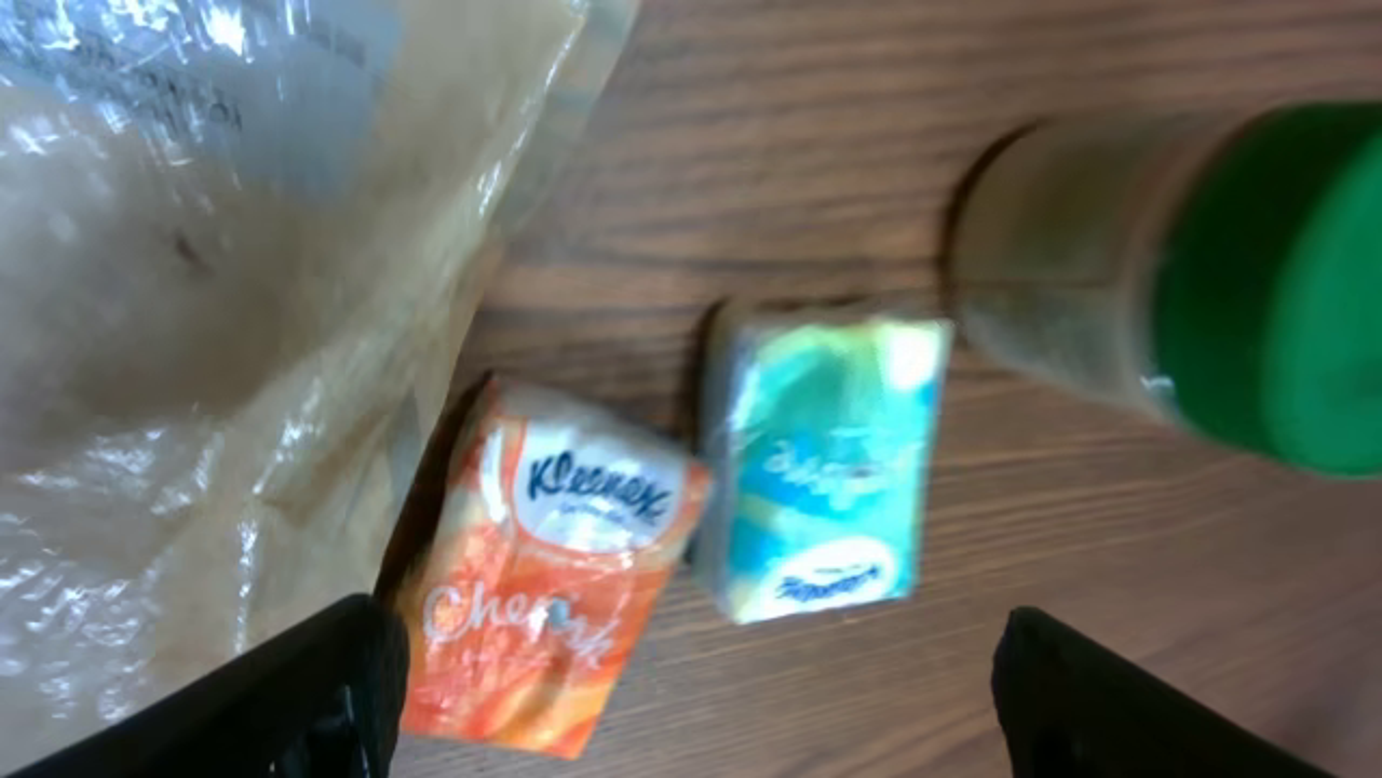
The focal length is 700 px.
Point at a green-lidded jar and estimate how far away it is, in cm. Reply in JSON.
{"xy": [1169, 258], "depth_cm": 12.6}
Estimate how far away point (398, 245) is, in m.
0.15
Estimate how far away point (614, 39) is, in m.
0.15
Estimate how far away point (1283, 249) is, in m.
0.11
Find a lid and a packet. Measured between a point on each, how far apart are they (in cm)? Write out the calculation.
Lid: at (1268, 279), depth ≈ 11.3 cm
Packet: at (577, 495), depth ≈ 13.9 cm
Gap across the image ≈ 12.3 cm
Depth gap = 13.9 - 11.3 = 2.6 cm
Distance = sqrt(gap across the image^2 + depth gap^2) = sqrt(12.3^2 + 2.6^2) = 12.6 cm
